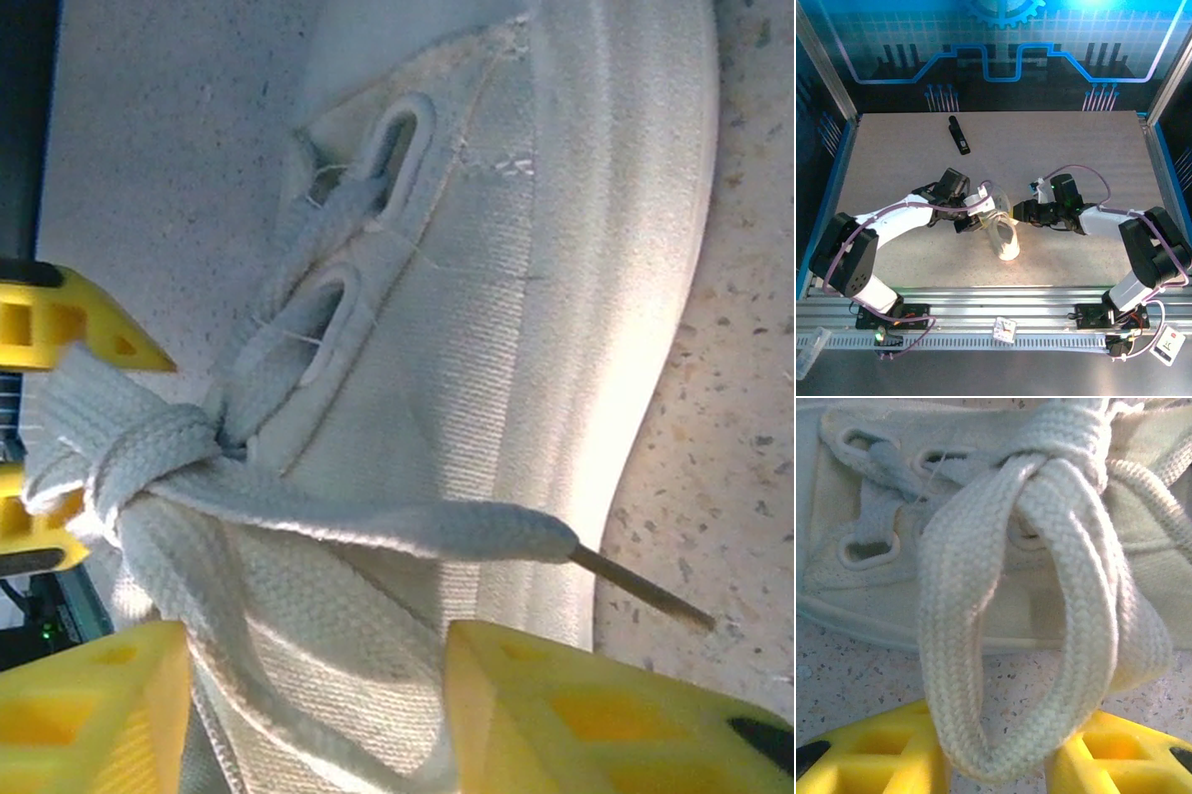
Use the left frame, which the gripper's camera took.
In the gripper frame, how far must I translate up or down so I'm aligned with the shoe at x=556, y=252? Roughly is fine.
up by 0.05 m
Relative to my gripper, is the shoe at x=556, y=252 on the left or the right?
right
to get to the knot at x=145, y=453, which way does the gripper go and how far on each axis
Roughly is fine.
left by 0.03 m, up by 0.02 m, forward by 0.03 m
